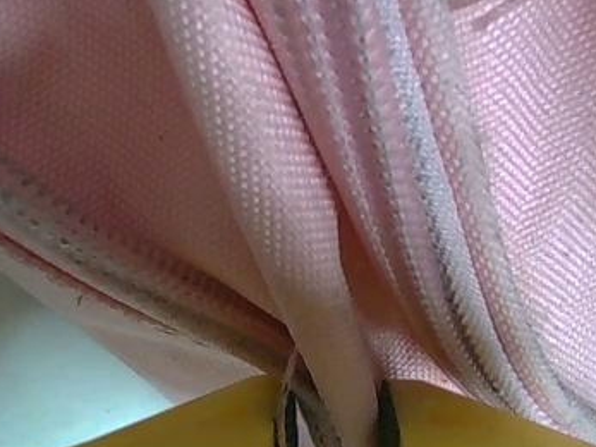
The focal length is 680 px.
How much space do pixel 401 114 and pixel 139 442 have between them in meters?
0.044

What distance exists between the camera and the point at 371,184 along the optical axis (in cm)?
7.4

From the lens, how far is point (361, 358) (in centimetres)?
8.3

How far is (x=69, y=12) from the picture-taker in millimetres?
78

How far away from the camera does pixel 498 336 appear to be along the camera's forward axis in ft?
0.295

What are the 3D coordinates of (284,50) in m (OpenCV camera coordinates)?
(-0.001, -0.017, 0.066)

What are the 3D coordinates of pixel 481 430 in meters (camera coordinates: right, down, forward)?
(0.020, 0.023, 0.076)

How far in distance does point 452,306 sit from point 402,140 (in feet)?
0.078

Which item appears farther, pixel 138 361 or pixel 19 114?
pixel 138 361

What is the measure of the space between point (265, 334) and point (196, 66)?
4.2 centimetres

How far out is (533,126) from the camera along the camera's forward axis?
0.085 metres

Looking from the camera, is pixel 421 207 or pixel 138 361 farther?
pixel 138 361

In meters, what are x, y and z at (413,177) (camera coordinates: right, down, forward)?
(0.013, -0.005, 0.074)

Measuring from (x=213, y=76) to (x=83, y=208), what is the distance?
3.4 cm

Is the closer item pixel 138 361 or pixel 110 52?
pixel 110 52

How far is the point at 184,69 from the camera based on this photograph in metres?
0.066

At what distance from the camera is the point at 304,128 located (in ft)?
0.236

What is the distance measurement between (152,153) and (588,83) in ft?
0.185

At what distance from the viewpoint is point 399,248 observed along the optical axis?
0.255 feet

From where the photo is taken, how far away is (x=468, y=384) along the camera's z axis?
0.093 m
